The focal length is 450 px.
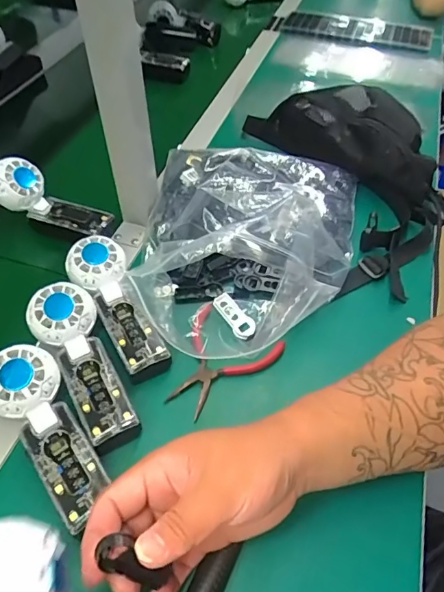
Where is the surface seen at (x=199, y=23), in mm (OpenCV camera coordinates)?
(-50, -595, 994)

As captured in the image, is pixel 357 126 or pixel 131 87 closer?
pixel 131 87

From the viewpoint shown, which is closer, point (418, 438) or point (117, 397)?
point (418, 438)

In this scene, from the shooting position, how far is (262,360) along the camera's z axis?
1.501ft

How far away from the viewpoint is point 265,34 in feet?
3.238

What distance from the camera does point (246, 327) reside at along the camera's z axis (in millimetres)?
484

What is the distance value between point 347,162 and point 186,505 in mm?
505

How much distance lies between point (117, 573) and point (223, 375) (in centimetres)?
20.8

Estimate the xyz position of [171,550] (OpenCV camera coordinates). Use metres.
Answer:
(-0.030, 0.149, 0.266)

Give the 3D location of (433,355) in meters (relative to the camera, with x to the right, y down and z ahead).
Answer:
(0.172, 0.049, 0.370)

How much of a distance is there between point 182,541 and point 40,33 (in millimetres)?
1827

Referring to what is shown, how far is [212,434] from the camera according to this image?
32.1 centimetres

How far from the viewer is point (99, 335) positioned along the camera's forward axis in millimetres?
450

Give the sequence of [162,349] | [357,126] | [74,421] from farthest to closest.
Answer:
[357,126] > [162,349] > [74,421]

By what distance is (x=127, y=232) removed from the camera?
585 millimetres

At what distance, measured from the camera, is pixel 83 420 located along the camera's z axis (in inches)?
15.48

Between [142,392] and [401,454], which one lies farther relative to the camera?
[142,392]

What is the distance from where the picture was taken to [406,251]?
1.806 feet

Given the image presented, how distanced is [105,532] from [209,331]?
0.237 m

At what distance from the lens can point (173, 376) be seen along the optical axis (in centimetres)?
44.7

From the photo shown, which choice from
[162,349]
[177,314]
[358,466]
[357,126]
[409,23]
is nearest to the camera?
[358,466]

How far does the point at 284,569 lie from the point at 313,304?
240 mm

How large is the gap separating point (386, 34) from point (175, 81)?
502 millimetres
